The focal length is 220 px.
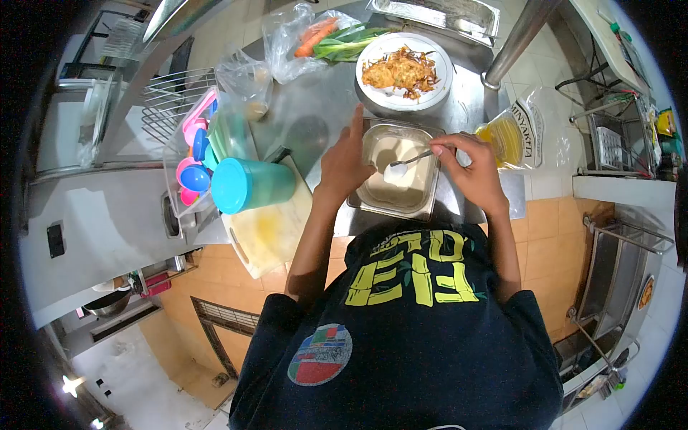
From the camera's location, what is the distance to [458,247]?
32.4 cm

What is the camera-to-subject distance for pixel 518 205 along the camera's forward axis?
414mm

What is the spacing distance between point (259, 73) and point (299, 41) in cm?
15.0

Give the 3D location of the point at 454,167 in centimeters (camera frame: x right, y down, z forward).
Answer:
(14.4, -7.4, 29.3)

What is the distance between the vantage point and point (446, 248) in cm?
31.5

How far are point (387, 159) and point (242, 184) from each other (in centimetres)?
29.7

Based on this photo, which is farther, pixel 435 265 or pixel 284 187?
pixel 284 187

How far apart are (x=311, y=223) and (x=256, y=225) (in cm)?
31.4

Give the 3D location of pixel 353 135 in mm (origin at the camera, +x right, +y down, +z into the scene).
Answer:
(-4, -145, 367)

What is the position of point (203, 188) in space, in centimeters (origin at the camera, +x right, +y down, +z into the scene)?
(-45.8, -8.7, 54.4)

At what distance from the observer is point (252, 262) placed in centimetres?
62.3

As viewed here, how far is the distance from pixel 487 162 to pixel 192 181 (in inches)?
27.39

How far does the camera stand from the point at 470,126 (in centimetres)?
41.8

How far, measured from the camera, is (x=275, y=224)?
0.574m

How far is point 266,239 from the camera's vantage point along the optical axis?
1.937 feet

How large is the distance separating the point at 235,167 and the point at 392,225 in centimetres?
36.2

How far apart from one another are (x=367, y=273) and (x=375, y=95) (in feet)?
1.259

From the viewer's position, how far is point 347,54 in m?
0.449

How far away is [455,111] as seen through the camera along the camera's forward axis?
420 millimetres
